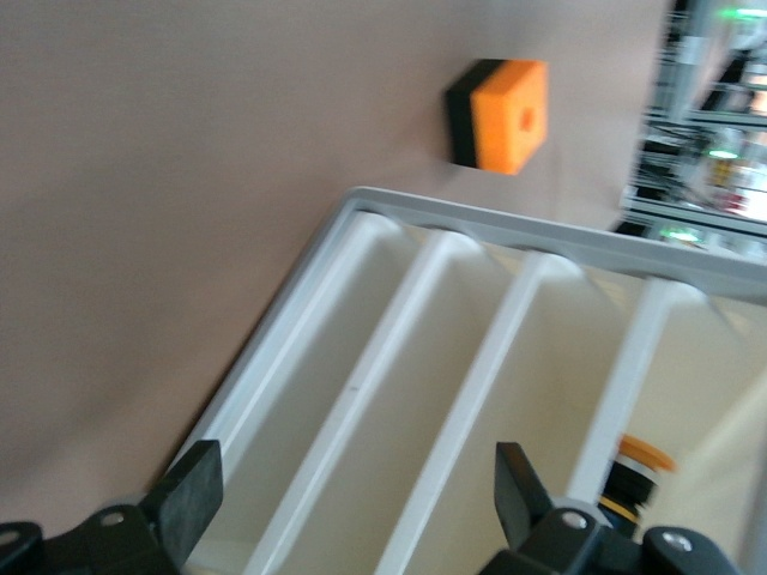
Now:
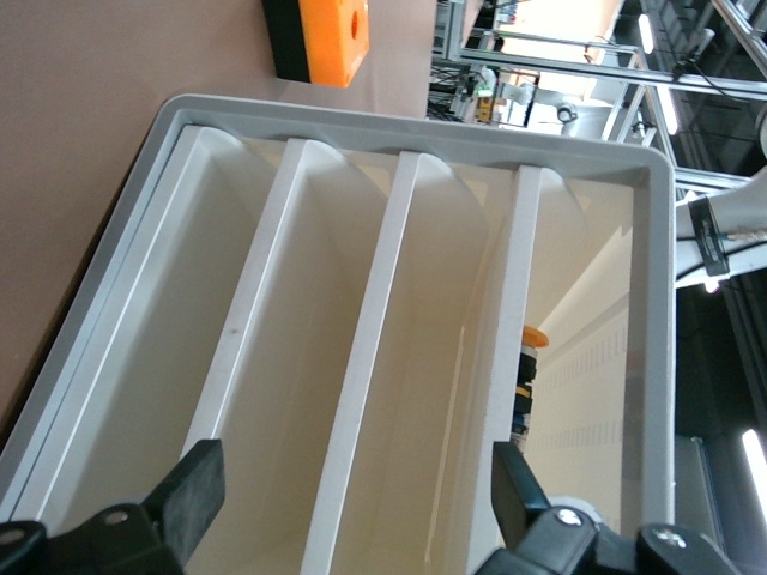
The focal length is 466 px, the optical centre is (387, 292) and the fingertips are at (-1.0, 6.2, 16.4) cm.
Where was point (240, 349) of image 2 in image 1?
[355, 405]
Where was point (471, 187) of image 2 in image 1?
[605, 288]
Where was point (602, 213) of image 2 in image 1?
[763, 336]
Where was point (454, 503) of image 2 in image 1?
out of view
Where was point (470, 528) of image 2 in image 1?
out of view
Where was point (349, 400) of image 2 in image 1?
[431, 474]
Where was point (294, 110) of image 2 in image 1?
[445, 206]
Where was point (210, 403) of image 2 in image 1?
[321, 446]
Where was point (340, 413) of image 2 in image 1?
[421, 483]
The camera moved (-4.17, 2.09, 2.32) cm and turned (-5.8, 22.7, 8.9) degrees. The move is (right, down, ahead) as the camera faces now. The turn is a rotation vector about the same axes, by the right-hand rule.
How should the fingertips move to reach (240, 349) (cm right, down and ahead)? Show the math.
Same point in image 1: (355, 405)
Lens distortion: small
With the camera's turn undone = (355, 405) rotated by (5.8, -22.7, -8.9) degrees = (174, 384)
Disparity in x = 174 − 240 = -66 px
Pixels from centre = 174 − 387 = -213 px
Depth = (focal length × move right − pixels from centre × move ahead) ÷ disparity = (466 × (-4.17) − (-213) × 2.32) ÷ (-66) = (-1943.22 − (-494.16)) ÷ (-66) = -1449.06 ÷ (-66) = 22.0 cm
Right of the camera = (x − centre x) × depth ÷ focal length = (240 − 387) × 22.0 ÷ 466 = -6.9 cm
Down from the camera = (y − centre y) × depth ÷ focal length = (349 − 292) × 22.0 ÷ 466 = 2.7 cm
Offset = (right, down, depth) − fingertips = (-6.9, 2.7, 22.0) − (-1.0, 6.2, 16.4) = (-5.9, -3.5, 5.6) cm
Between the fingers? no
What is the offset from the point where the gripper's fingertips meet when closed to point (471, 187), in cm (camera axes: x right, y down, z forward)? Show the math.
Same point in image 1: (605, 288)
Lens distortion: small
With the camera's turn undone = (605, 288) rotated by (5.8, -22.7, -8.9) degrees = (401, 226)
Disparity in x = 401 − 471 = -70 px
Pixels from centre = 401 − 387 = 14 px
Depth = (focal length × move right − pixels from centre × move ahead) ÷ disparity = (466 × (-4.17) − 14 × 2.32) ÷ (-70) = (-1943.22 − 32.48) ÷ (-70) = -1975.7 ÷ (-70) = 28.2 cm
Right of the camera = (x − centre x) × depth ÷ focal length = (471 − 387) × 28.2 ÷ 466 = 5.1 cm
Down from the camera = (y − centre y) × depth ÷ focal length = (187 − 292) × 28.2 ÷ 466 = -6.4 cm
Offset = (right, down, depth) − fingertips = (5.1, -6.4, 28.2) − (-1.0, 6.2, 16.4) = (6.1, -12.6, 11.8) cm
Between the fingers? no
